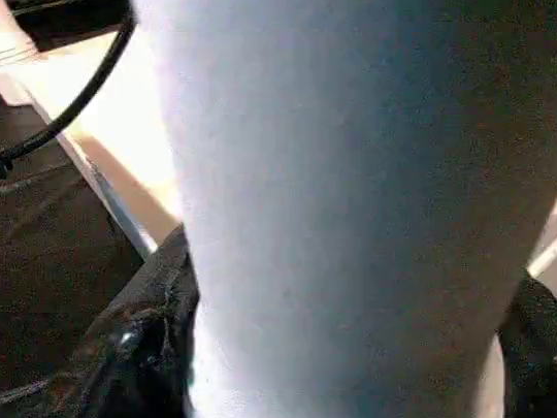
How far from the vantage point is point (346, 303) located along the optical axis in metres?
0.054

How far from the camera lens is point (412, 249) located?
0.161 ft

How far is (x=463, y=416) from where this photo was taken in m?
0.069

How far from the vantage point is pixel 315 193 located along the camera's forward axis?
0.154 feet

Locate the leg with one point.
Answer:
(349, 173)

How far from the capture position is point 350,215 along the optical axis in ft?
0.156

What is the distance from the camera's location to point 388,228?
48mm
